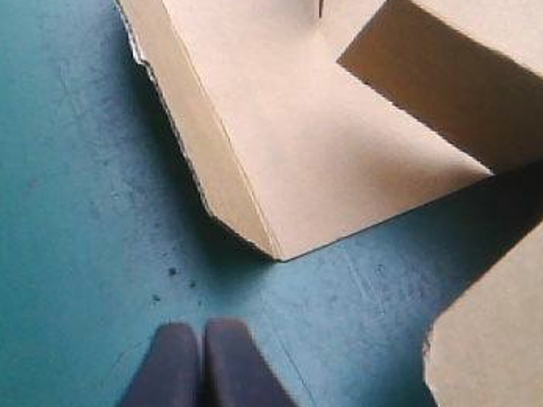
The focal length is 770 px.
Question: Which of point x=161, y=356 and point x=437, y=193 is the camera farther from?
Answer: point x=437, y=193

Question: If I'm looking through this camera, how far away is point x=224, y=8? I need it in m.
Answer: 0.382

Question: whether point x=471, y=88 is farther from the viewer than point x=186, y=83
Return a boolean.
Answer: False

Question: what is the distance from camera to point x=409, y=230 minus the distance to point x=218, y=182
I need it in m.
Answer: 0.052

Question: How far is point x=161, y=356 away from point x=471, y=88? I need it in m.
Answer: 0.203

